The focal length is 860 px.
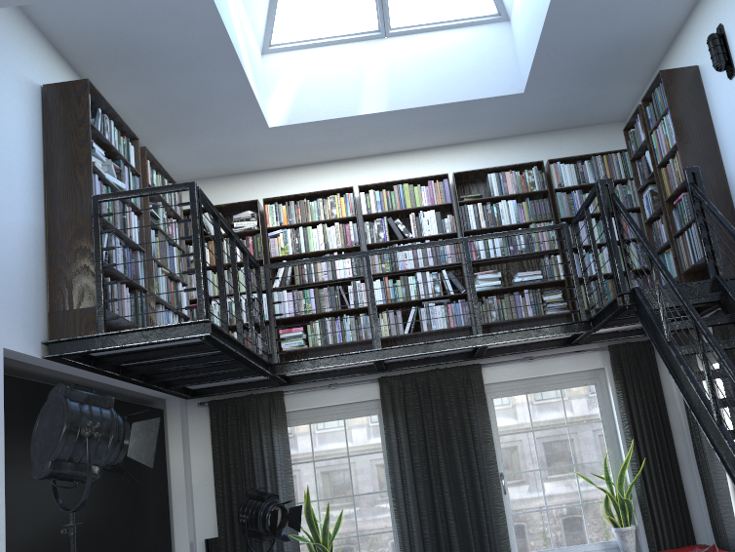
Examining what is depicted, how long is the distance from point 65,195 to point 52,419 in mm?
2011

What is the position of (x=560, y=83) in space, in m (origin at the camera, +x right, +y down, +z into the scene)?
(1.64, -1.64, 7.26)

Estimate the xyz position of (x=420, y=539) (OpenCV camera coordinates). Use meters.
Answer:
(0.46, 2.26, 7.56)

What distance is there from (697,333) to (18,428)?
3749 mm

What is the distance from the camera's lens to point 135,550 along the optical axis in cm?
646

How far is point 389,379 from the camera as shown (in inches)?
309

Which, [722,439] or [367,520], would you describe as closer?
[722,439]

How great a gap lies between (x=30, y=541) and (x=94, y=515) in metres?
0.96

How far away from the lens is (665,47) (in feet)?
22.4

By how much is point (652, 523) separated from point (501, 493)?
4.27 feet

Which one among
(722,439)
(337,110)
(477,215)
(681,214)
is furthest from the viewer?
(477,215)

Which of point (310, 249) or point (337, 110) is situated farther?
point (310, 249)

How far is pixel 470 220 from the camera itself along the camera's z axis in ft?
26.1

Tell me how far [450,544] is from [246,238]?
10.7 ft

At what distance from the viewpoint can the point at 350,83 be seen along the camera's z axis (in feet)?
24.5

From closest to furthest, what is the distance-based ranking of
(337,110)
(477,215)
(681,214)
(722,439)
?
(722,439), (681,214), (337,110), (477,215)

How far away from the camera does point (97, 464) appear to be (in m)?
3.60

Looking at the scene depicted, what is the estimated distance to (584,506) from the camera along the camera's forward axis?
7758 millimetres

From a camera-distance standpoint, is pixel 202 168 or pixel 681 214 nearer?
pixel 681 214

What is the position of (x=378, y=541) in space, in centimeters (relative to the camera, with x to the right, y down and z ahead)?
(10, 234, 780)

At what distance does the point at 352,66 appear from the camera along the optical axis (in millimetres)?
7492

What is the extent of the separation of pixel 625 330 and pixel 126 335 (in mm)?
4706

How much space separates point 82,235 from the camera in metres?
5.14
